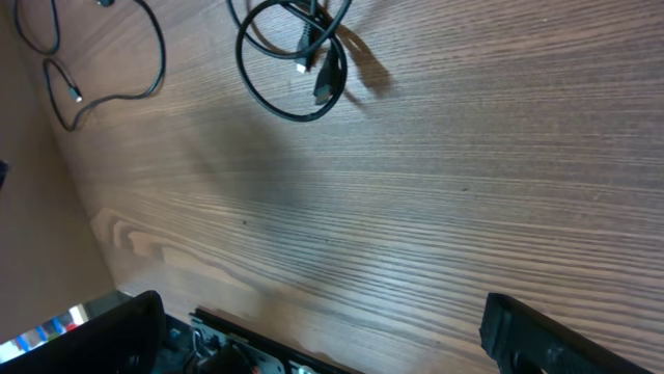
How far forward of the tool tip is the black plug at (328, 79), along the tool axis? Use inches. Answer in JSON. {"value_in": 7.8}
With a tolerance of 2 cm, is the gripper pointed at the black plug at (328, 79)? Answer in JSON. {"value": false}
